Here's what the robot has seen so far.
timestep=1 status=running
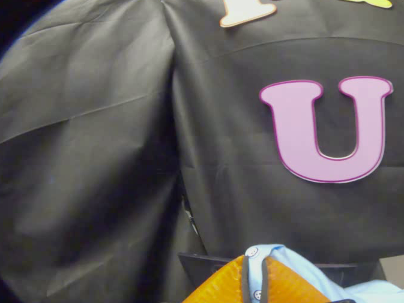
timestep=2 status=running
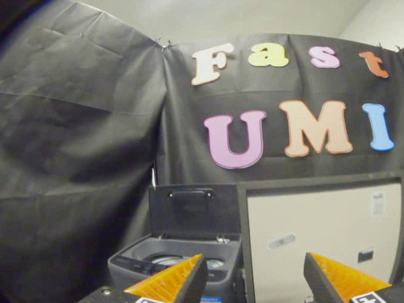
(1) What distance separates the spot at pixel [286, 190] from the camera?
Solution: 30.9 cm
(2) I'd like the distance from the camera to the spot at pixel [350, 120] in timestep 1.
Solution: 32.8 cm
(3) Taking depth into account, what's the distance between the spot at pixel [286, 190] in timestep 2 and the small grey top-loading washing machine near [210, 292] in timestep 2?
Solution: 30.1 cm
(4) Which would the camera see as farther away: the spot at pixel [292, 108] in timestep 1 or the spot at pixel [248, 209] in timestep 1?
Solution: the spot at pixel [248, 209] in timestep 1
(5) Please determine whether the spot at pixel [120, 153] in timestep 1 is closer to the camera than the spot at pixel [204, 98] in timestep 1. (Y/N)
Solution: Y
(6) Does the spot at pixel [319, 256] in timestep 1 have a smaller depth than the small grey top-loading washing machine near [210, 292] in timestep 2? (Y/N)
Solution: N
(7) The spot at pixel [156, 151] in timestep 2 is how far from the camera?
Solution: 96.2 cm
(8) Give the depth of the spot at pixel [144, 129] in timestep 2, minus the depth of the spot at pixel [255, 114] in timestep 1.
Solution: 46.1 cm
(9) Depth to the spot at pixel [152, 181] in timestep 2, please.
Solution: 92.8 cm
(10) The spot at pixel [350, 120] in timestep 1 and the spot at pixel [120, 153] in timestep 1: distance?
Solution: 49.7 cm
